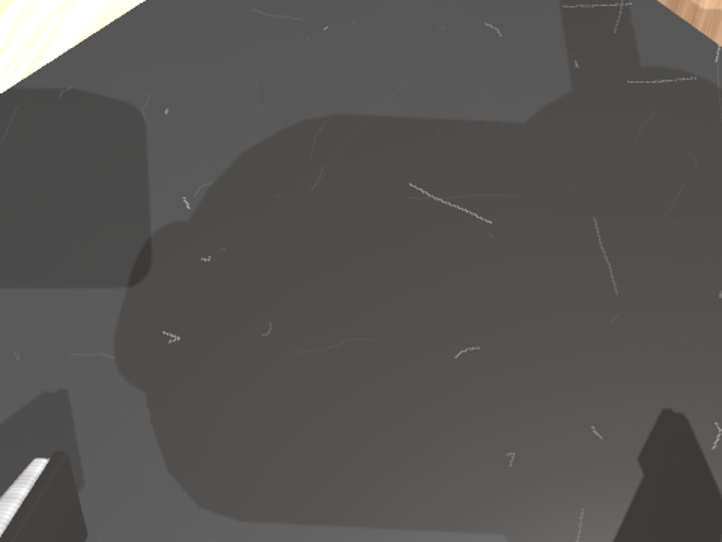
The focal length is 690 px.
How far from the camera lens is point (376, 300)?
136 millimetres

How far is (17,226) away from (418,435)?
92mm

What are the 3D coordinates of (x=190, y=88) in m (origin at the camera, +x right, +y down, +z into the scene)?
(-0.038, -0.041, 0.157)

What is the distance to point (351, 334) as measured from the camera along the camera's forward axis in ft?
0.438

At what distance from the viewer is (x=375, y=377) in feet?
0.427

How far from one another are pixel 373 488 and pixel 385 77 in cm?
8.9

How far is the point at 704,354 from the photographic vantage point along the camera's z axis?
0.421 ft

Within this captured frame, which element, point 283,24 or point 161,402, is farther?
point 283,24

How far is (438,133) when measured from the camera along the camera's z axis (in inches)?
5.90

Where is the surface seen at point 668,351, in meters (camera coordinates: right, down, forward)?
(0.059, 0.015, 0.129)

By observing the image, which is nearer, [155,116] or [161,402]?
[161,402]

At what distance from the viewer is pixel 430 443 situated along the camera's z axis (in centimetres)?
12.5

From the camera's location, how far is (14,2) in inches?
11.86

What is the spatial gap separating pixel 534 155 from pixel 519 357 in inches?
1.77

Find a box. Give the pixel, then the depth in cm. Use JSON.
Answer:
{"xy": [403, 280], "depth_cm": 13.7}

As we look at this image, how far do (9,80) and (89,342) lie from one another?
196mm

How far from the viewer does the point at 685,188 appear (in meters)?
0.142
